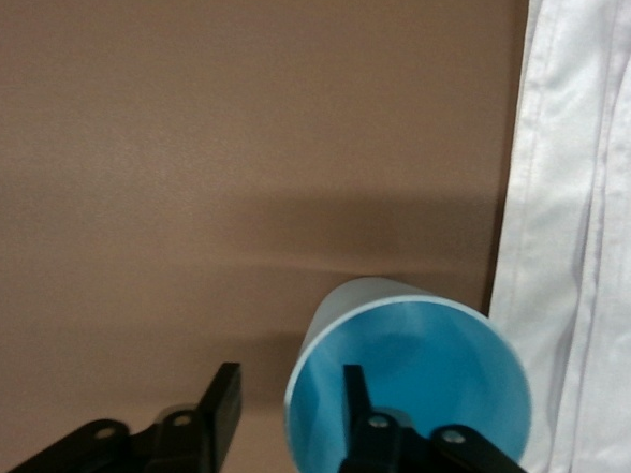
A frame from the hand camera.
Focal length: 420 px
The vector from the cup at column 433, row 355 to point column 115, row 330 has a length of 15.3 centimetres.
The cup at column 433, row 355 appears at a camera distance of 19.1 centimetres.
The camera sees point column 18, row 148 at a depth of 19.3 centimetres.
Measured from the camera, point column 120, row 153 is 19.5 centimetres away.
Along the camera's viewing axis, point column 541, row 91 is 19.5 centimetres out.
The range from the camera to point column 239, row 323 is 20.3 centimetres.
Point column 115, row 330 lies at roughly 20.1 centimetres from the camera.
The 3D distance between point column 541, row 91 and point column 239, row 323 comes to 18.1 centimetres.
